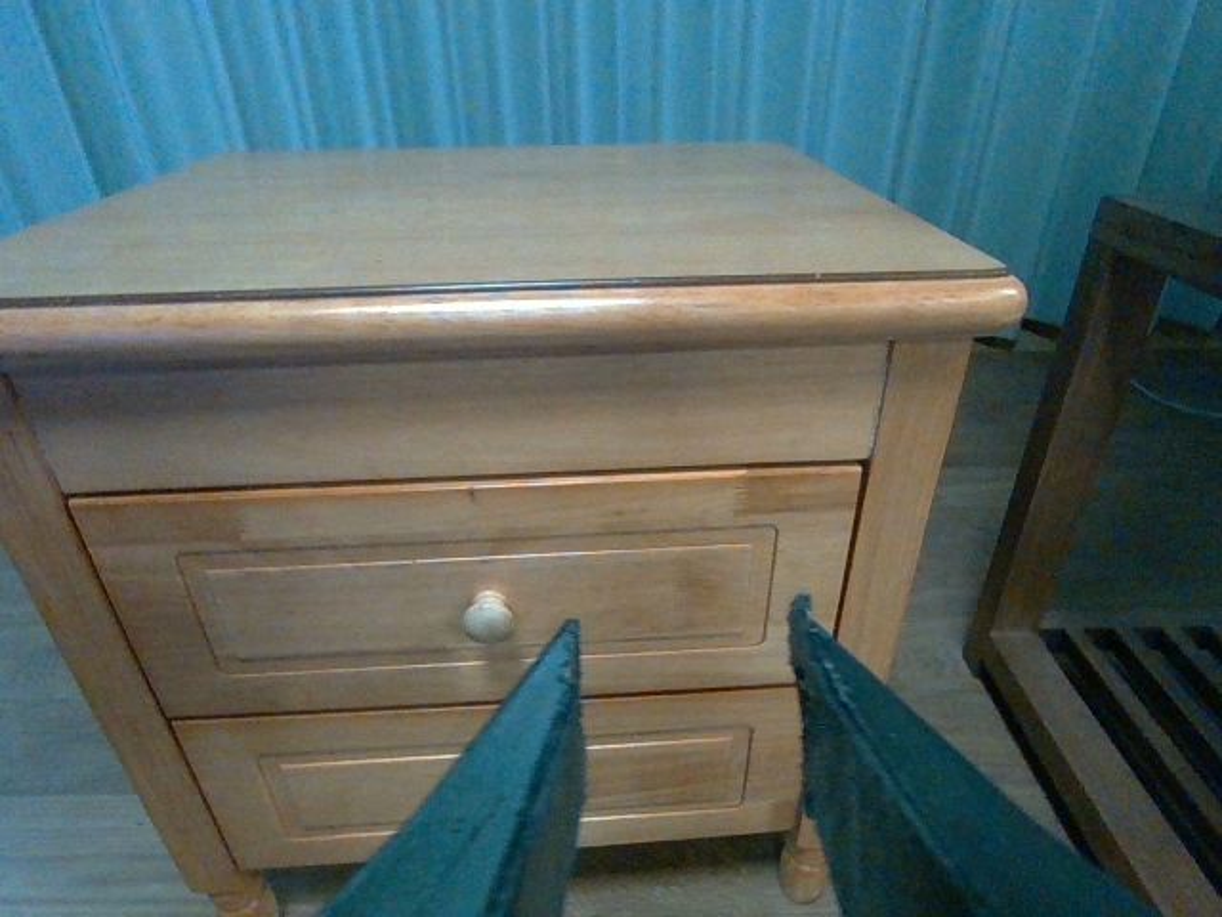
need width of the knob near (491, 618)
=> 0.023 m.
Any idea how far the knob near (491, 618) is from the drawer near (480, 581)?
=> 0.019 m.
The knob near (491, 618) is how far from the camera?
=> 0.377 m.
